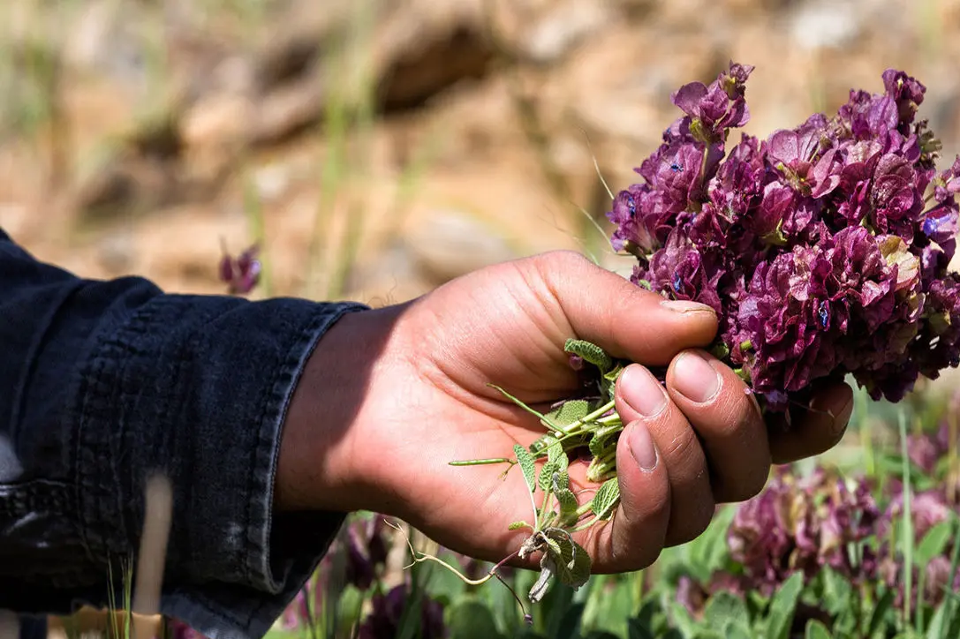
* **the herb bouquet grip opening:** 95 mm
